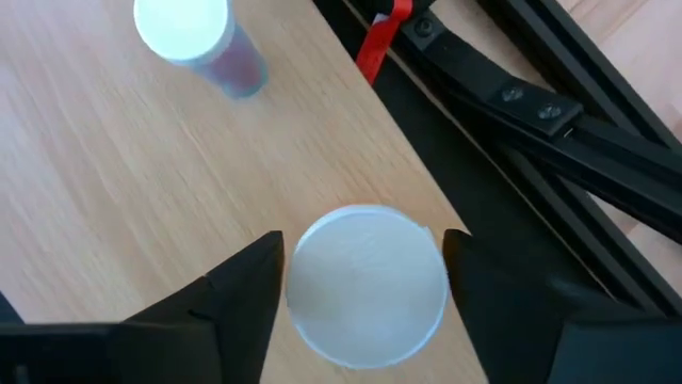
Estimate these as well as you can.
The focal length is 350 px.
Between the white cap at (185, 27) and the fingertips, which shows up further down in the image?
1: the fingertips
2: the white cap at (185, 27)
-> 1
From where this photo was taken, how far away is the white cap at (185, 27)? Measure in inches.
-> 4 inches
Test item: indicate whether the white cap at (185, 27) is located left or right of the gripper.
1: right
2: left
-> 2
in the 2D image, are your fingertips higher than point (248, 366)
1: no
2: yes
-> 2
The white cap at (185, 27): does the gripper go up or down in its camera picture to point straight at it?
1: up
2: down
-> 1
